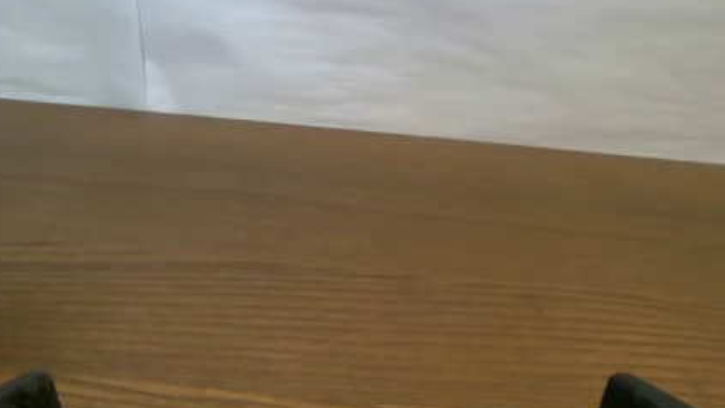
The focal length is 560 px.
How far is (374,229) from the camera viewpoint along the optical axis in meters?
0.463

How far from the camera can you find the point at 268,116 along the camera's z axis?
624 millimetres

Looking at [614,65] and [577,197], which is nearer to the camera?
[577,197]

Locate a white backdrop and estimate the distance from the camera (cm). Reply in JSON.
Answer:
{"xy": [468, 16], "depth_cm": 56.6}

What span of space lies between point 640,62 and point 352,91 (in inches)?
11.57

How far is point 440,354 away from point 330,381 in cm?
7.4

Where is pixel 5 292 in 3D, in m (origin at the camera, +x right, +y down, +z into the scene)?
(-0.234, 0.058, 0.349)

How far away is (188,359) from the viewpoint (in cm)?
32.1

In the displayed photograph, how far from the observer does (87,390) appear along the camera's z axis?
11.53 inches

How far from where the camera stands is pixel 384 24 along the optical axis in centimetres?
57.2

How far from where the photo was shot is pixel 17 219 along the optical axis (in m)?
0.421

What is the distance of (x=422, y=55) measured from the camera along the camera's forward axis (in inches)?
23.13

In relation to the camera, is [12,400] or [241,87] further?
[241,87]

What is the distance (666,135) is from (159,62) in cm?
55.4

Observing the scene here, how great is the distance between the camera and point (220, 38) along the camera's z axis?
580mm

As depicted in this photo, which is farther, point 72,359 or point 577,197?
point 577,197

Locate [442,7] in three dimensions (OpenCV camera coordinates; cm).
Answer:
(7.8, -19.3, 56.3)

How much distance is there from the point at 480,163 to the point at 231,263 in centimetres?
30.2
